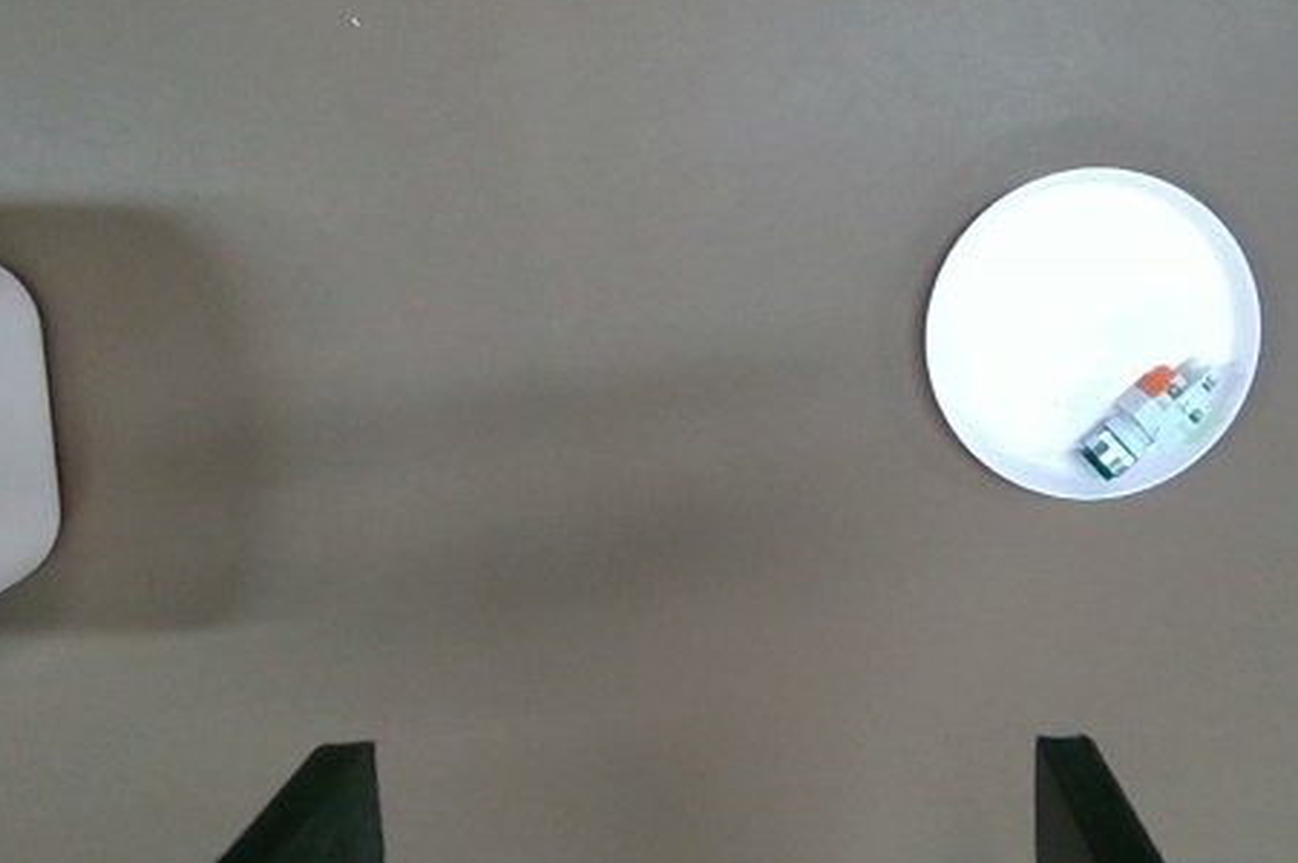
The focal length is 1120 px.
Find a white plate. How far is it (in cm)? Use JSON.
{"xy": [1097, 277], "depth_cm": 62.1}
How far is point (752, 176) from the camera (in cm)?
62.4
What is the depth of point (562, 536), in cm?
65.7
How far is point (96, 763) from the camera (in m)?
0.685
